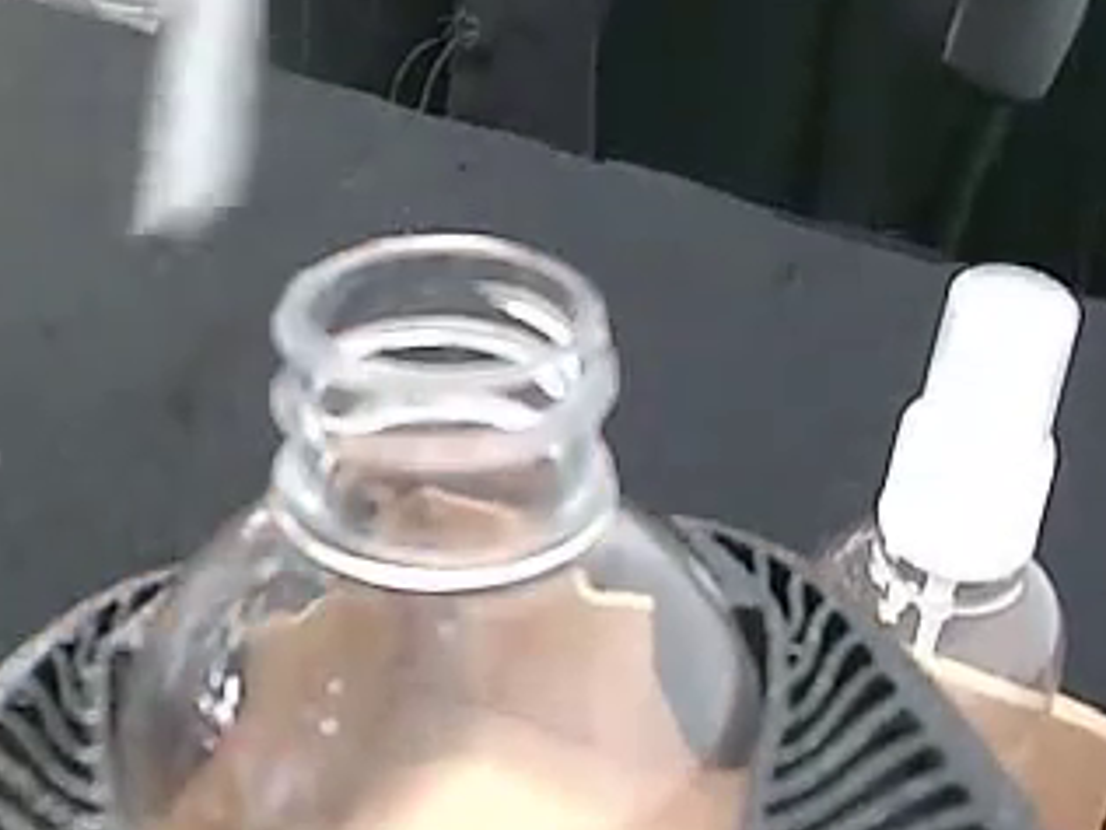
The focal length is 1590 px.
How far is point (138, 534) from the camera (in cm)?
36.0
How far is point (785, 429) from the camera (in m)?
0.393
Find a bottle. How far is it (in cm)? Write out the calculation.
Location: (446, 695)
Endpoints: (124, 696), (757, 696)
Span in the image = 757 − 124 = 633 px
Physical span ≈ 4.3 cm
Depth = focal length × physical span / span in the image = 1590 × 4.3 / 633 = 10.8 cm
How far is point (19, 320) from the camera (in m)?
0.423
